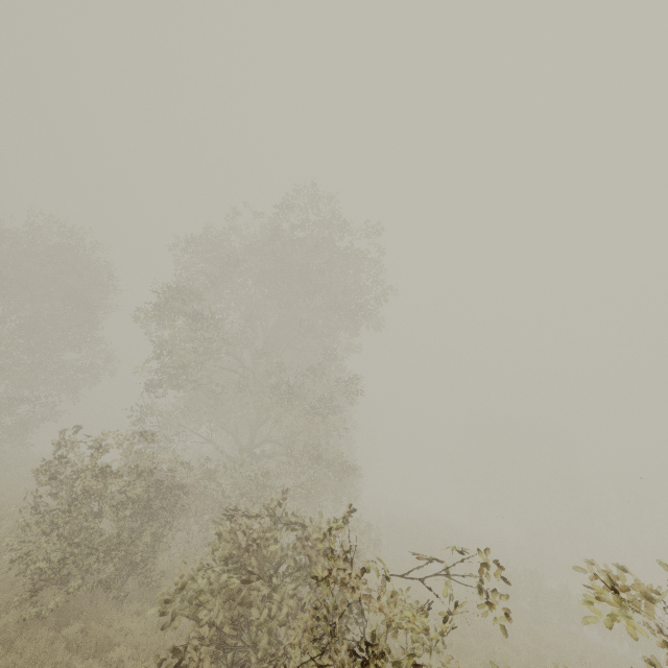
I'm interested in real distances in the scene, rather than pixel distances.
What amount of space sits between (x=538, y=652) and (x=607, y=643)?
6995 mm

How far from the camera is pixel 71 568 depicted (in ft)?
23.7

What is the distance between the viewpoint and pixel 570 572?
26.0 metres

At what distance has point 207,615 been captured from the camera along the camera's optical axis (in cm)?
493

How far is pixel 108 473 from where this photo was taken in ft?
24.9

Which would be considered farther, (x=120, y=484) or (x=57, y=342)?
(x=57, y=342)

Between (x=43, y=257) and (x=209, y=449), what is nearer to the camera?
(x=43, y=257)

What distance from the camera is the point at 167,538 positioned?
937cm

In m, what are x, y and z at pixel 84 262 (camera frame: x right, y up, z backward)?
(-15.68, 4.49, -20.95)

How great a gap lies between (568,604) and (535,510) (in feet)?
114

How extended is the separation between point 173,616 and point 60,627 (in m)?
5.24

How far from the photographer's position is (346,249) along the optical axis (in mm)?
17641

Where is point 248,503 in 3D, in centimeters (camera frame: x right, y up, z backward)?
(-334, -666, -1311)

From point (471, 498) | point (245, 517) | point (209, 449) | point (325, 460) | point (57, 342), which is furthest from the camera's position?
point (471, 498)

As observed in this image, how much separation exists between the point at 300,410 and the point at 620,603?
11870 millimetres

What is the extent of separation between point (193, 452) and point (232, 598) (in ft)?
69.7

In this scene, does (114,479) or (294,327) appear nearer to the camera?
(114,479)

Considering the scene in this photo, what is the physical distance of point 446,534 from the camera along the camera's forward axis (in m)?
27.9

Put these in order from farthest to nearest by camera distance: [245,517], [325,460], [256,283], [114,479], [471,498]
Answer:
[471,498] → [256,283] → [325,460] → [114,479] → [245,517]
